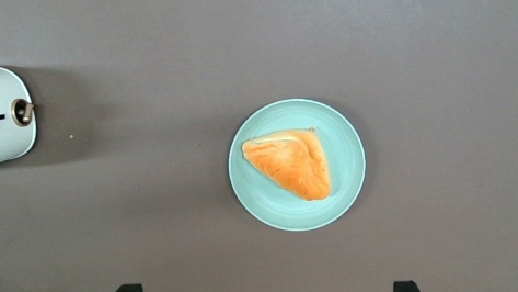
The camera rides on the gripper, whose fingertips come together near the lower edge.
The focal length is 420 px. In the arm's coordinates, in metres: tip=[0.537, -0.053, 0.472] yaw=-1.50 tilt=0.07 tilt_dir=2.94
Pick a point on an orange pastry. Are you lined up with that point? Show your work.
Orange pastry: at (290, 157)
Where the gripper would land: (300, 107)
Gap right in the image: about -0.014 m
Gap up in the image: about -0.065 m
Image right, in the arm's axes = (cos(yaw), sin(yaw)) = (cos(-1.50), sin(-1.50)) = (0.071, -0.997)
Image up, in the arm's axes = (-sin(yaw), cos(yaw)) = (0.997, 0.071)
Move = gap right * image right + gap up * image up = -0.014 * (0.071, -0.997) + (-0.065) * (0.997, 0.071) = (-0.066, 0.009) m
Target = tip + move = (0.537, -0.053) + (-0.066, 0.009) = (0.471, -0.044) m
Length of the move = sqrt((-0.066)^2 + 0.009^2) = 0.067 m
Lined up (within 0.02 m)? 0.067 >= 0.02, so no
